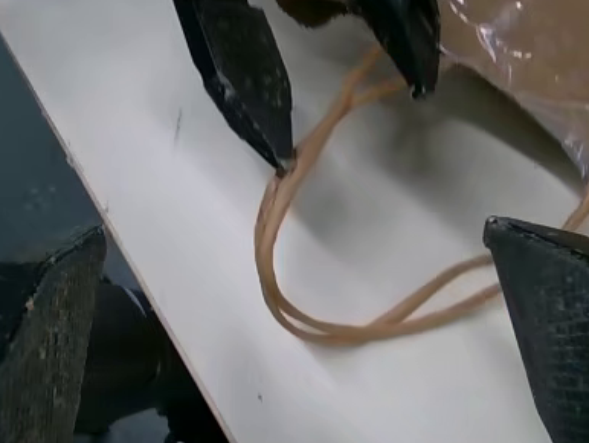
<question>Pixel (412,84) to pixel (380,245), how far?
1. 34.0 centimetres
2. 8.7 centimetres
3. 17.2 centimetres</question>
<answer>2</answer>
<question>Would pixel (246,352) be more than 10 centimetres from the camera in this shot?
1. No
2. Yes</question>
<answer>2</answer>
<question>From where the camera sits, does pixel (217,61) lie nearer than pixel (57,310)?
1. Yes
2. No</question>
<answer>2</answer>
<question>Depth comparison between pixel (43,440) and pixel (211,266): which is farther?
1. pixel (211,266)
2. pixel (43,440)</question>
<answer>1</answer>
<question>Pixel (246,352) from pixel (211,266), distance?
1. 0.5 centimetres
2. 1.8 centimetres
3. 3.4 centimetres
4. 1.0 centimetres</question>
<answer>3</answer>
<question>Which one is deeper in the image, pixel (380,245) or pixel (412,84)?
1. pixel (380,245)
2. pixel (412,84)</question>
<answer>1</answer>
